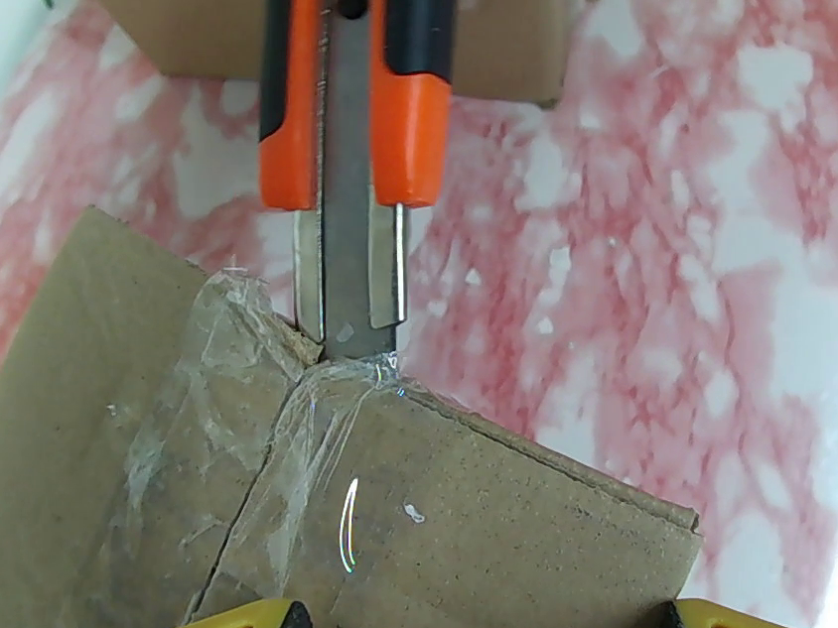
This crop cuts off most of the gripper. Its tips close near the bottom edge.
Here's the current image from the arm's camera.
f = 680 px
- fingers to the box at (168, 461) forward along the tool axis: 0.7 inches
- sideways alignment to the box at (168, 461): left 1.8 inches
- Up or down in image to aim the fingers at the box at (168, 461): up
